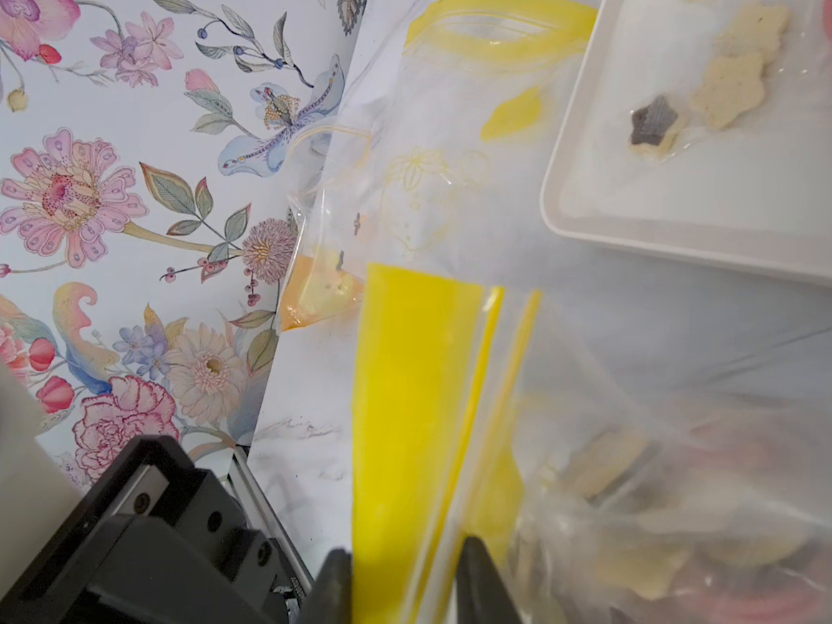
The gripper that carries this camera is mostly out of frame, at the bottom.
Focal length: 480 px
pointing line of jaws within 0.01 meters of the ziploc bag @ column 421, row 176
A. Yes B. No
B. No

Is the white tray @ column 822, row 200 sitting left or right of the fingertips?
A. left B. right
B. right

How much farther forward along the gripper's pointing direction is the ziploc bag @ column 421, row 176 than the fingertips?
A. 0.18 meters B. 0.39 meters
B. 0.39 meters

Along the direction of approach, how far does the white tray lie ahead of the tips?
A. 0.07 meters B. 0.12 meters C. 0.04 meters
B. 0.12 meters

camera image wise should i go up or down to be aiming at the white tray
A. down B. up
B. up

